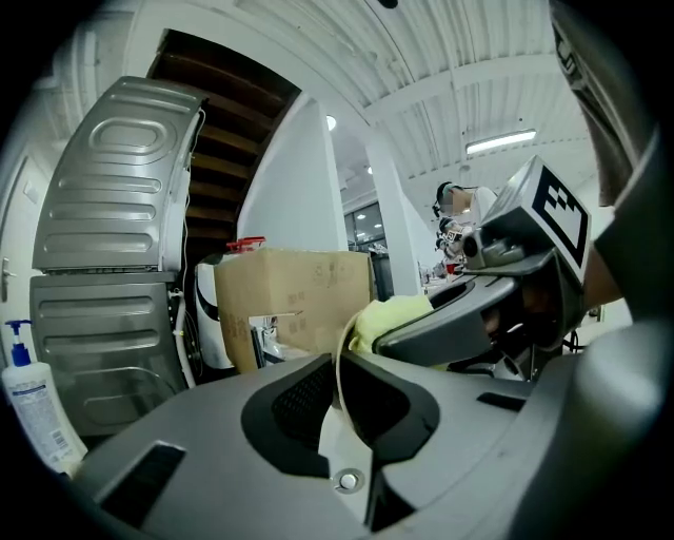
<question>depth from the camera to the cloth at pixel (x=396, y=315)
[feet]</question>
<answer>Looks like 0.4 ft.</answer>
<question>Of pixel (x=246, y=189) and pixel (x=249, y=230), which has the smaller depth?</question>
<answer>Pixel (x=246, y=189) is nearer.</answer>
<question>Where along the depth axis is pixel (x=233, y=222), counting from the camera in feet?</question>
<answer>5.2 ft or so.</answer>
